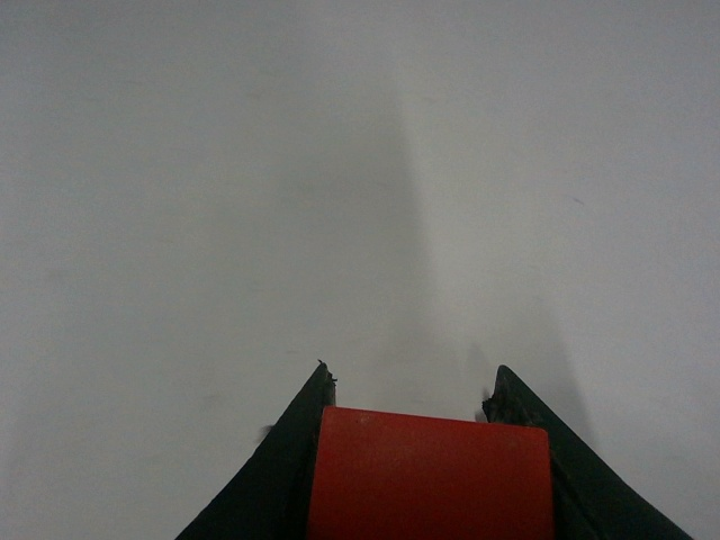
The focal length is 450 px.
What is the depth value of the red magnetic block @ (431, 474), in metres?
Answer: approx. 0.067m
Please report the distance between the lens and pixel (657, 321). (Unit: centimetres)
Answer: approx. 12.2cm
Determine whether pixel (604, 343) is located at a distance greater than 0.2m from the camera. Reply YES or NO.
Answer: NO
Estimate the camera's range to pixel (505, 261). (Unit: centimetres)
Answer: approx. 13.0cm
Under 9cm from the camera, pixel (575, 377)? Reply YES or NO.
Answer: NO
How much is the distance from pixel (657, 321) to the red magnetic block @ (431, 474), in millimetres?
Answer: approx. 90mm
